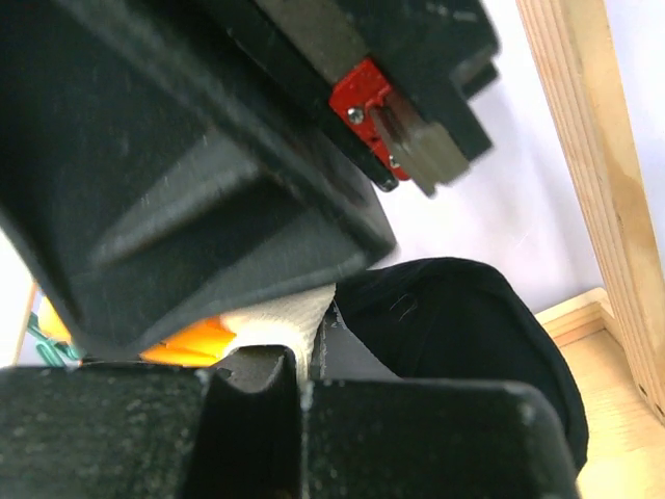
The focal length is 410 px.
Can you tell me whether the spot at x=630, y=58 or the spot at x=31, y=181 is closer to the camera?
the spot at x=31, y=181
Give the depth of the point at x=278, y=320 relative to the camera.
10.4 cm
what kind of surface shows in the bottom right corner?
It's a light wooden surface.
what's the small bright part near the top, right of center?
It's a red piece with small screws and a metal tab, mounted on the black hardware.
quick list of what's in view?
black gripper parts, black, cream and orange fabric-like items, something green, wooden framing
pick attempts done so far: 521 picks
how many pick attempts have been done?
521 picks have been done so far.
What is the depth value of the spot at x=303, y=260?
7.2 cm
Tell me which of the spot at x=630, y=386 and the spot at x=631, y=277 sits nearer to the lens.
the spot at x=631, y=277
